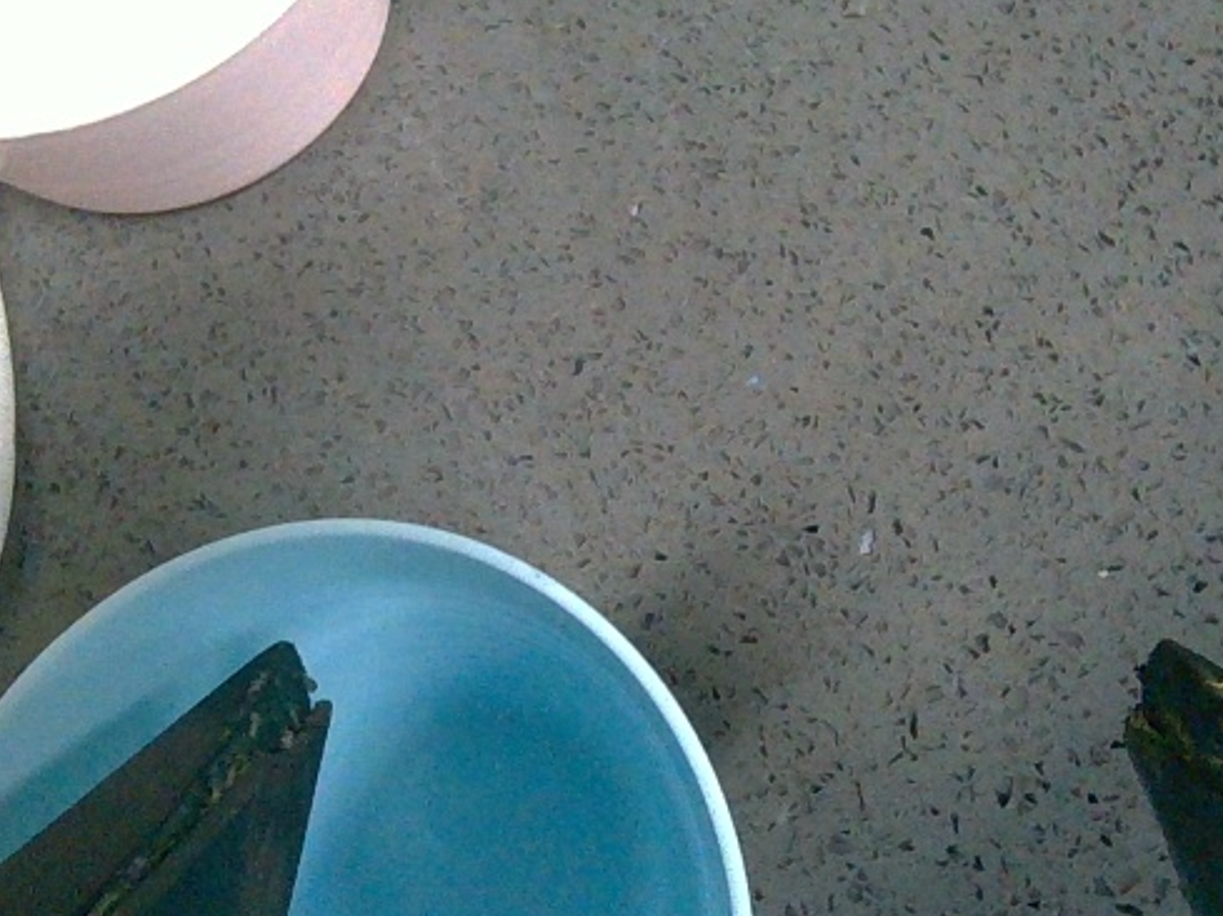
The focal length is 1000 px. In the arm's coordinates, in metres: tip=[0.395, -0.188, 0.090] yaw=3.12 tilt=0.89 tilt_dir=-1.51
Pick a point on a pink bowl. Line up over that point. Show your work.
Pink bowl: at (121, 21)
Going straight down, the gripper lands at: (705, 722)
Gap right in the image ≈ -0.122 m
Gap up in the image ≈ 0.143 m
Image right, in the arm's axes = (cos(yaw), sin(yaw)) = (cos(3.12), sin(3.12)) = (-1.000, 0.022)
Image up, in the arm's axes = (-sin(yaw), cos(yaw)) = (-0.022, -1.000)
Move = gap right × image right + gap up × image up = -0.122 × (-1.000, 0.022) + 0.143 × (-0.022, -1.000) = (0.119, -0.146) m
Target = tip + move = (0.395, -0.188) + (0.119, -0.146) = (0.514, -0.334) m
Length of the move = √(0.119² + (-0.146)²) = 0.188 m
Lined up before the move (within 0.02 m)? 0.188 ≥ 0.02, so no
